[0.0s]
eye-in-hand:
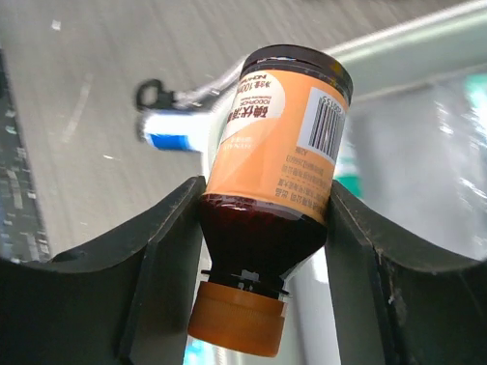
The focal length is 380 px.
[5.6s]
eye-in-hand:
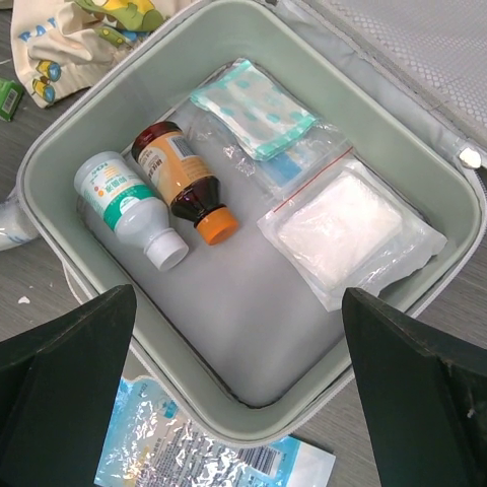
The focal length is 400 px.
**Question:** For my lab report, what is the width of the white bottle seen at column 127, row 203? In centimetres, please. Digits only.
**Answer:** 4.3

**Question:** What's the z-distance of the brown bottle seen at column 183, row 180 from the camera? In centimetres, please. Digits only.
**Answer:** 29.3

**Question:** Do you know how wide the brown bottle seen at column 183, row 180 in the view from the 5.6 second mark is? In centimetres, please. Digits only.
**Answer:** 4.0

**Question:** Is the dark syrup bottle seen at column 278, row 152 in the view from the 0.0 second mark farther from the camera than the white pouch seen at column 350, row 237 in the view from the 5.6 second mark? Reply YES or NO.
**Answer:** NO

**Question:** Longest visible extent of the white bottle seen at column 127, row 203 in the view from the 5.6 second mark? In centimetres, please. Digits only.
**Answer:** 10.4

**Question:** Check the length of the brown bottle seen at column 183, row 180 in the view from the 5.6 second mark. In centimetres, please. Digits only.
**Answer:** 10.4

